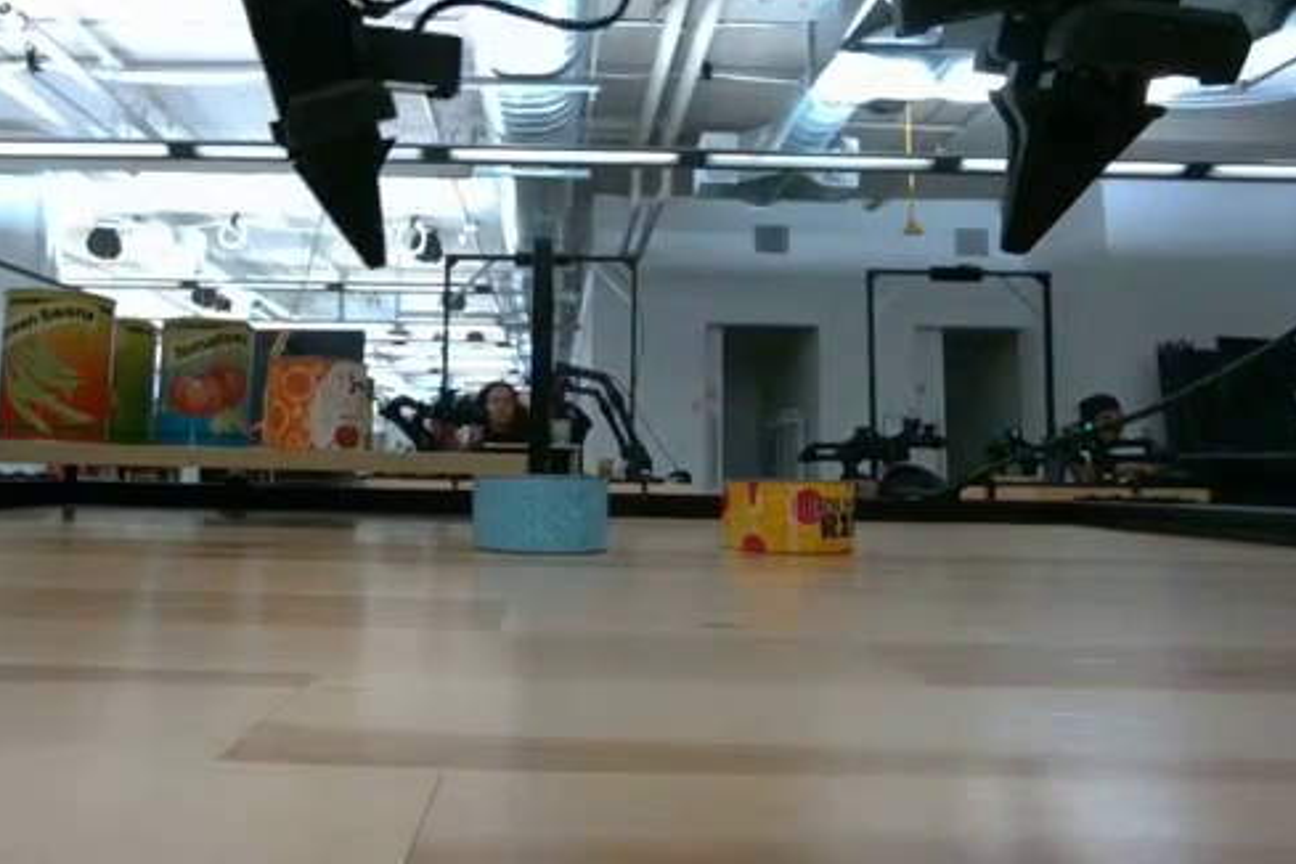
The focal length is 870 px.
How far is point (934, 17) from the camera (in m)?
0.360
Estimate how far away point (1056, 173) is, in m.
0.373
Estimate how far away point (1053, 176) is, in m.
0.373
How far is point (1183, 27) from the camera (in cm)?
28.1
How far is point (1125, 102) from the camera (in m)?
0.338
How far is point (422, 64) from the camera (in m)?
0.492
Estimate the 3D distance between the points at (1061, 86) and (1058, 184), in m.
0.047
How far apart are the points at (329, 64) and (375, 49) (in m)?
0.027
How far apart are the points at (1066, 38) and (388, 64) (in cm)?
33.3
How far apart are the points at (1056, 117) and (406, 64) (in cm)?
32.7
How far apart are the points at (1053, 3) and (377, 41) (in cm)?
33.0
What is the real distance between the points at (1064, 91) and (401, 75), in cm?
32.8
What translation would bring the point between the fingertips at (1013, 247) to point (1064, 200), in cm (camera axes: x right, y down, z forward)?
0.9, -1.7, -2.4
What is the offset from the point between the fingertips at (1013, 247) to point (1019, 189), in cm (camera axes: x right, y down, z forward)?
-0.9, -2.2, -2.0
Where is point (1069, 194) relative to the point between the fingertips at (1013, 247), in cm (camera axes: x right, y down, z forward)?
1.0, -1.9, -2.5
